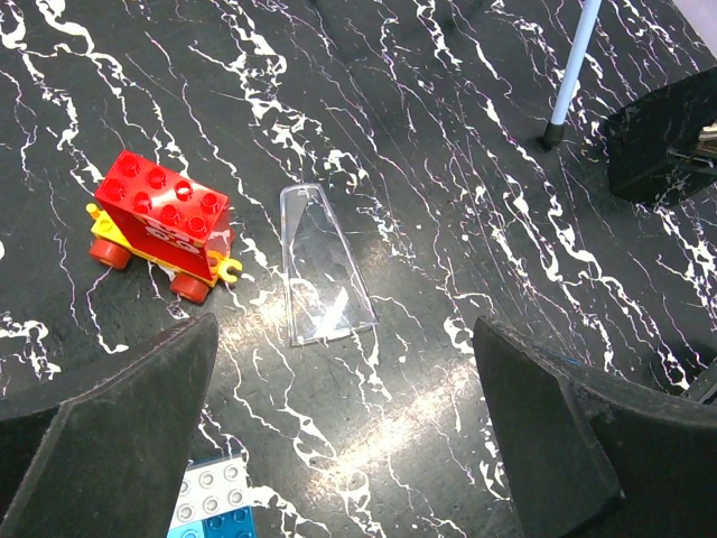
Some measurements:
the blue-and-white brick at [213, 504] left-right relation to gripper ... Left.
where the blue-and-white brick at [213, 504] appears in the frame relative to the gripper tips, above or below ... Below.
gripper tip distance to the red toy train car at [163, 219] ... 0.14 m.
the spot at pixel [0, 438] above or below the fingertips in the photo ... Below.
